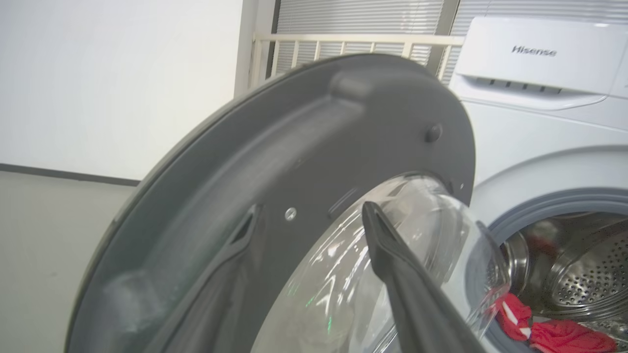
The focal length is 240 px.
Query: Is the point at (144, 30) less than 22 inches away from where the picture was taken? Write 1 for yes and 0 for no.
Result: 0
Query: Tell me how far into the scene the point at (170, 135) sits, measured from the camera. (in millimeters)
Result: 1333 millimeters
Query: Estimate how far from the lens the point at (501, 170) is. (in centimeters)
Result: 35.0 centimeters
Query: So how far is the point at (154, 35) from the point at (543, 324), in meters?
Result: 1.746 meters
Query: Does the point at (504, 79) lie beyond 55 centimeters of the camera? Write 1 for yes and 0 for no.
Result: 0
